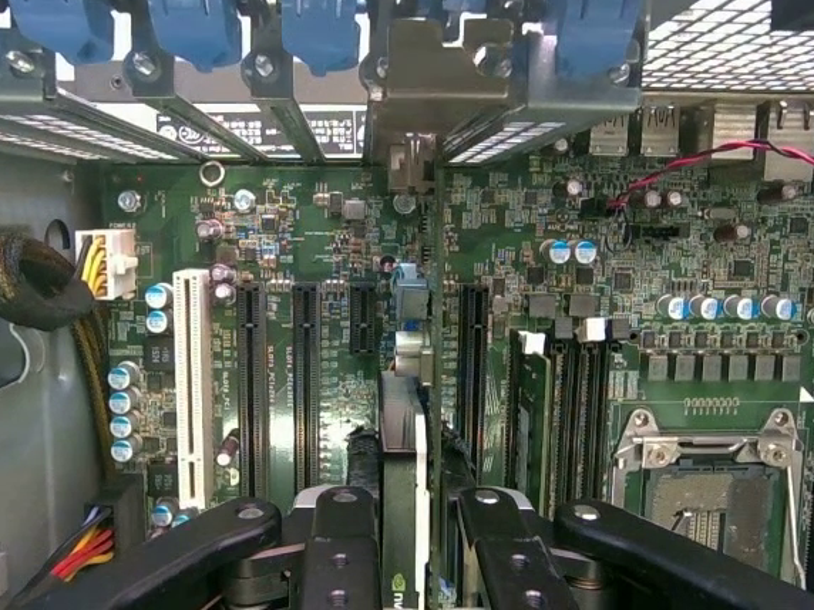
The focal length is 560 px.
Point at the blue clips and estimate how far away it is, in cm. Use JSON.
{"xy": [322, 12], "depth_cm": 8.2}
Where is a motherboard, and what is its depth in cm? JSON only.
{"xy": [316, 212], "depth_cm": 20.5}
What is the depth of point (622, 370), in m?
0.21
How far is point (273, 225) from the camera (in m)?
0.20
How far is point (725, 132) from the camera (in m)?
0.18
